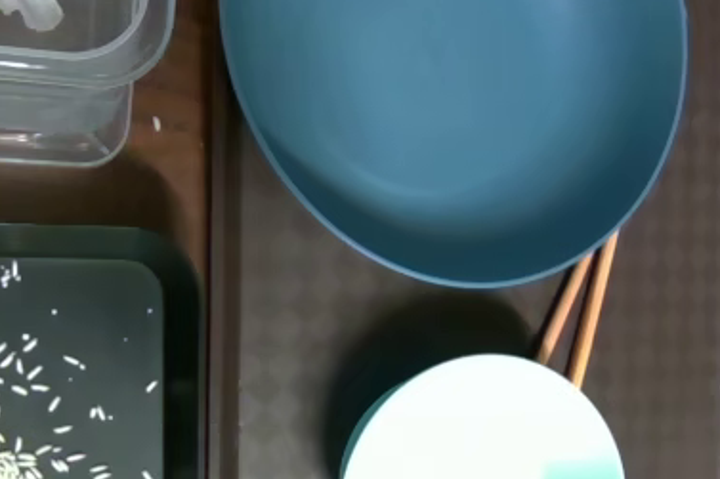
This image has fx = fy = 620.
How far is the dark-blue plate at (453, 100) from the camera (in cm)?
26.0
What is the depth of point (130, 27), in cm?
14.9
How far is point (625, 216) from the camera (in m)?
0.252
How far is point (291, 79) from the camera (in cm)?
26.3
